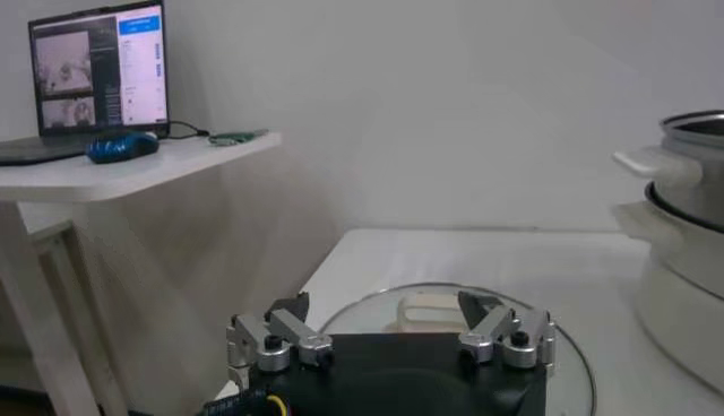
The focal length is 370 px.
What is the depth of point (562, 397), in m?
0.33
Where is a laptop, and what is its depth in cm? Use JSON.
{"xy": [96, 48], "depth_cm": 75.2}
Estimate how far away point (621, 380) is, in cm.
34.4
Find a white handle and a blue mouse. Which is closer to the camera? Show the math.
White handle: at (654, 164), depth ≈ 31.9 cm
Blue mouse: at (134, 145), depth ≈ 46.5 cm
Compare the depths: 31.9 < 46.5
Answer: white handle
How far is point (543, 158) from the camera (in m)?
0.65
